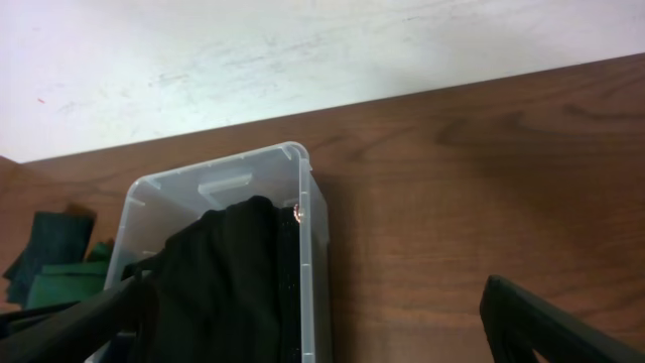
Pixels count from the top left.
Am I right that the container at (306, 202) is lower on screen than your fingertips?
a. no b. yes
a
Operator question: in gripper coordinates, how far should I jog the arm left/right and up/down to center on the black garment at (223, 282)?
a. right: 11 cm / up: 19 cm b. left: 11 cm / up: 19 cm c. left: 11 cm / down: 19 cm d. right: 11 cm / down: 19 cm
c
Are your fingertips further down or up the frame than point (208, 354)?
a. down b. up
b
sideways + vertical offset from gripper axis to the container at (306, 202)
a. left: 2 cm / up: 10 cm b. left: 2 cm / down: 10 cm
b
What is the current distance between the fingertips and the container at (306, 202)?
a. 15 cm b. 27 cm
b
